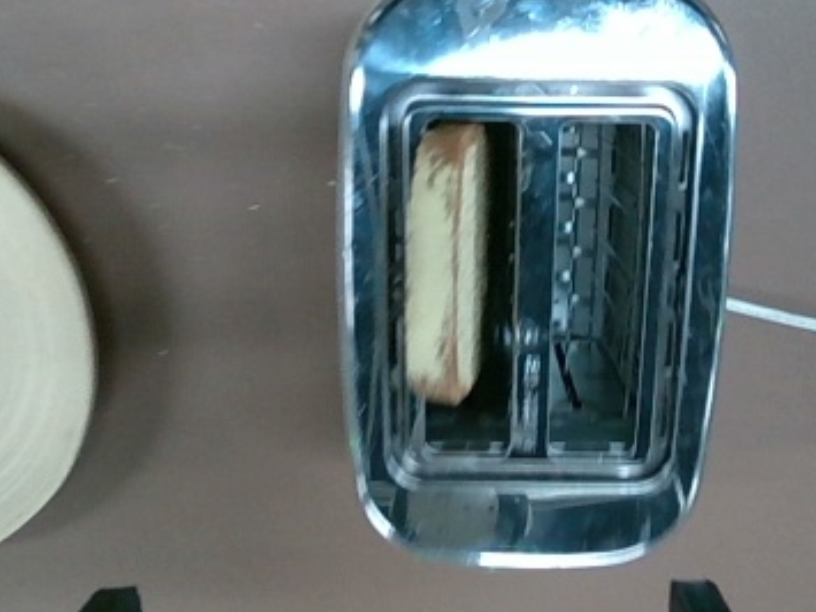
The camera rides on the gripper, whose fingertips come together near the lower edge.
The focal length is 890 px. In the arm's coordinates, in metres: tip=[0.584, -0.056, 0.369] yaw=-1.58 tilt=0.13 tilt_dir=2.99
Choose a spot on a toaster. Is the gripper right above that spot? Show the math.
Toaster: at (539, 500)
Where the gripper would land: (443, 309)
Error right in the image: about 0.039 m
Error up in the image: about -0.086 m
Image right, in the arm's axes = (cos(yaw), sin(yaw)) = (cos(-1.58), sin(-1.58)) = (-0.009, -1.000)
Image up, in the arm's axes = (-sin(yaw), cos(yaw)) = (1.000, -0.009)
Move = error right * image right + error up * image up = 0.039 * (-0.009, -1.000) + (-0.086) * (1.000, -0.009) = (-0.086, -0.038) m
Goal = tip + move = (0.584, -0.056) + (-0.086, -0.038) = (0.498, -0.094) m
Distance to move = sqrt((-0.086)^2 + (-0.038)^2) = 0.094 m
Lined up (within 0.02 m)? 0.094 >= 0.02, so no
